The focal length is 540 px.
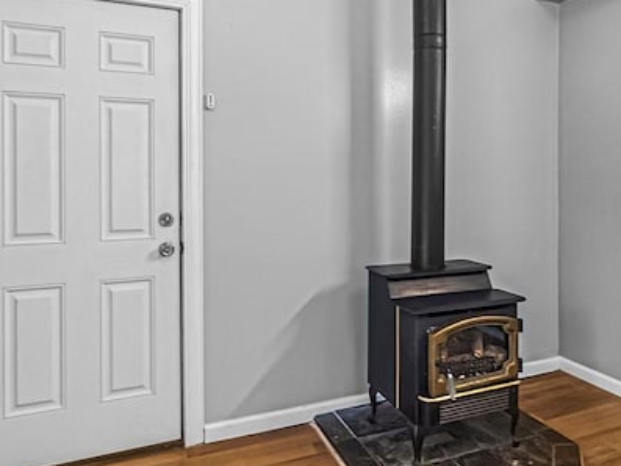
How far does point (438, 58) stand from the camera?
96.3 inches

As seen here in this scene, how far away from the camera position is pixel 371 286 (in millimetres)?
2622

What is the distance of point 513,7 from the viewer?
3.14 m

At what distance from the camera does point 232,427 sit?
268 centimetres

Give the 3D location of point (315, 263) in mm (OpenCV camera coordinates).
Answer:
(30, 156, 2805)

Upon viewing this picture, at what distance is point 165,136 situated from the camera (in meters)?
2.54

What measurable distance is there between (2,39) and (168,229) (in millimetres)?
1012

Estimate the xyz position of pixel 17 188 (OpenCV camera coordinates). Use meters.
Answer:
(-1.21, -0.19, 2.36)

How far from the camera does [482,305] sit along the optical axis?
2300mm

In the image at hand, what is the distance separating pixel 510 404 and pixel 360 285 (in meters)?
0.95

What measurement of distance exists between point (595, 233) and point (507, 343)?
47.6 inches

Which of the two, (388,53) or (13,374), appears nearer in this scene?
(13,374)

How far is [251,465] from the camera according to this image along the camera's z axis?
95.2 inches

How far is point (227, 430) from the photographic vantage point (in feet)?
8.77

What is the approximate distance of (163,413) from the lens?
2602mm

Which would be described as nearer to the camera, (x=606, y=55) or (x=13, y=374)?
(x=13, y=374)

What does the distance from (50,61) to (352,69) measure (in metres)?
1.39

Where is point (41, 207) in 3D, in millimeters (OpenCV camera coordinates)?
(-1132, -112, 2395)

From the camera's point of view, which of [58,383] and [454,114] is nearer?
[58,383]

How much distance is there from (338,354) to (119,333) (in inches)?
42.6

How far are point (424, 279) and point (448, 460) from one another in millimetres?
782
